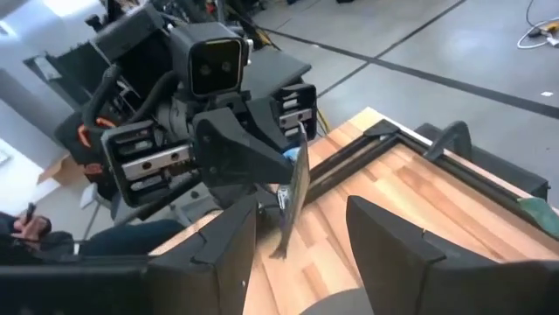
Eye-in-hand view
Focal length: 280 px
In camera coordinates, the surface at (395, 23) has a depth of 125.6 in.
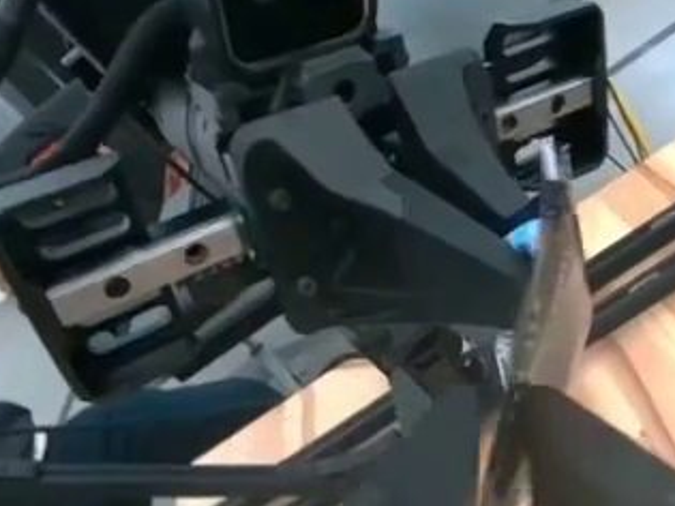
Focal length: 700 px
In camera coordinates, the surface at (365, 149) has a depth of 6.7 in.
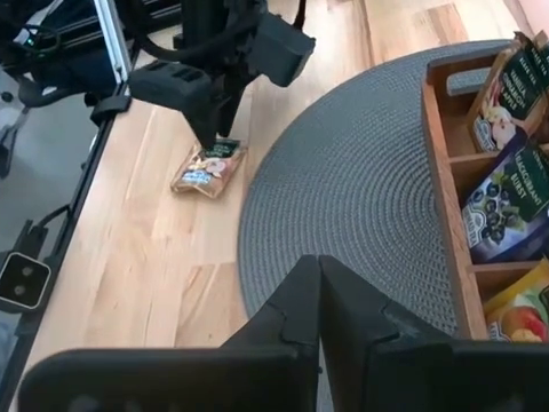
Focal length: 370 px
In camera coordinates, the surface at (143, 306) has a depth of 12.6 in.
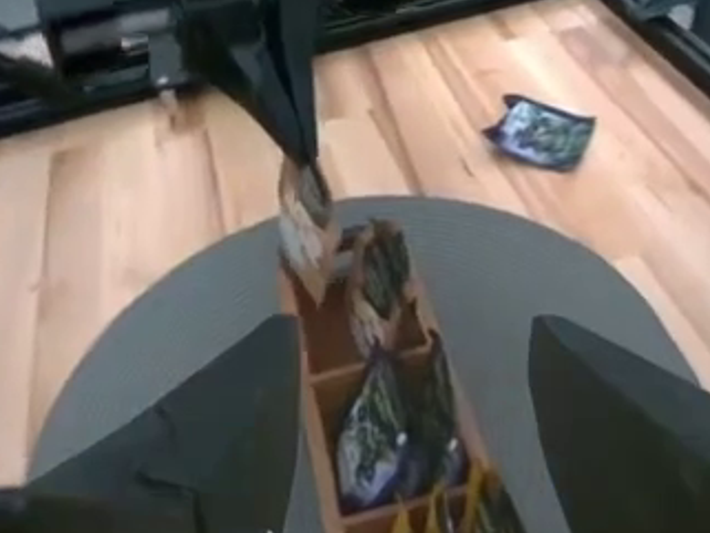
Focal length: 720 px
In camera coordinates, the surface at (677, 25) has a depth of 23.5 in.
